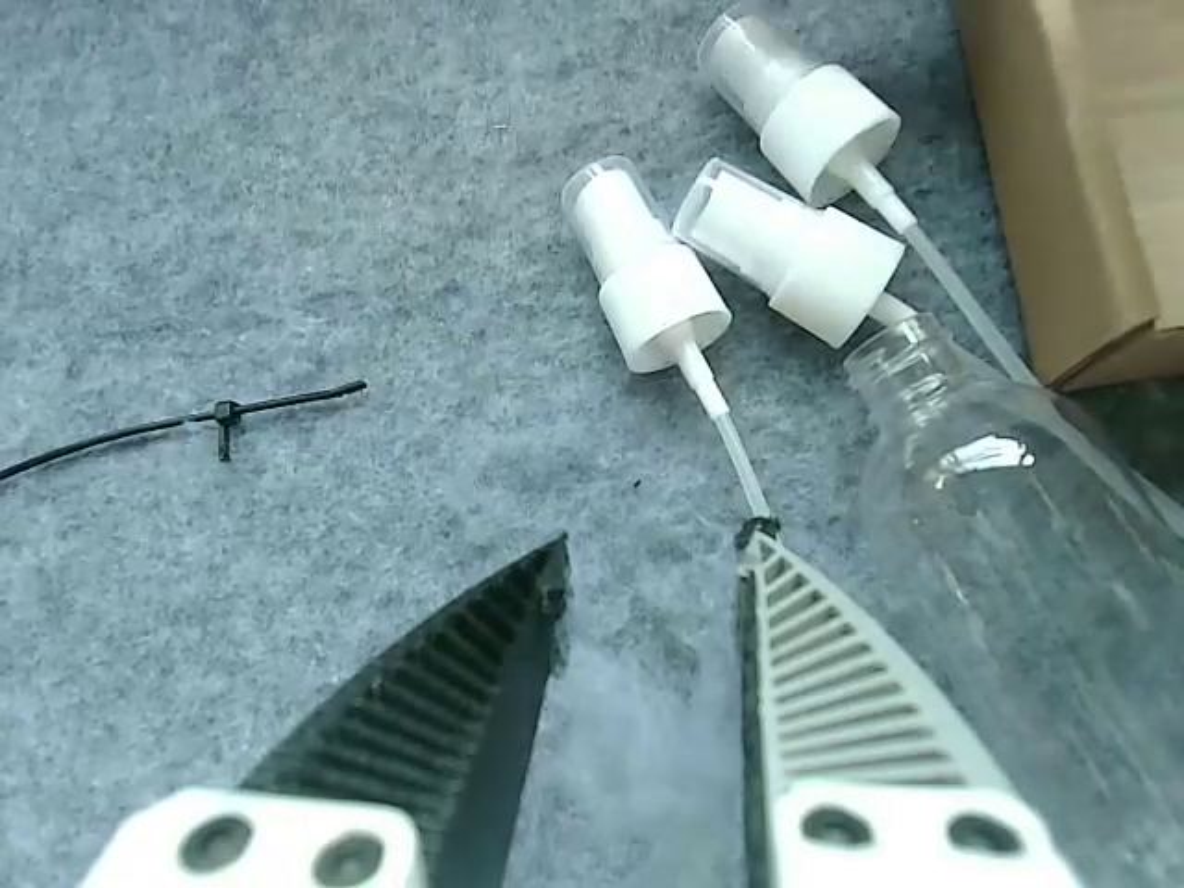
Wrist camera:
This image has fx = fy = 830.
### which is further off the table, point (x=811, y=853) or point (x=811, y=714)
Point (x=811, y=853).

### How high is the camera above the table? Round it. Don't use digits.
Eighteen centimetres.

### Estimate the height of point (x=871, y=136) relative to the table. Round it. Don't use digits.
Two centimetres.

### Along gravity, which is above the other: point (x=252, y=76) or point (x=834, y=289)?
Point (x=834, y=289).

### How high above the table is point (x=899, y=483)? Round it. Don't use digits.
Two centimetres.

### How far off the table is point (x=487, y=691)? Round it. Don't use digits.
Seven centimetres.

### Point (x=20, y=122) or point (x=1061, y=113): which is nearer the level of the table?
Point (x=20, y=122).

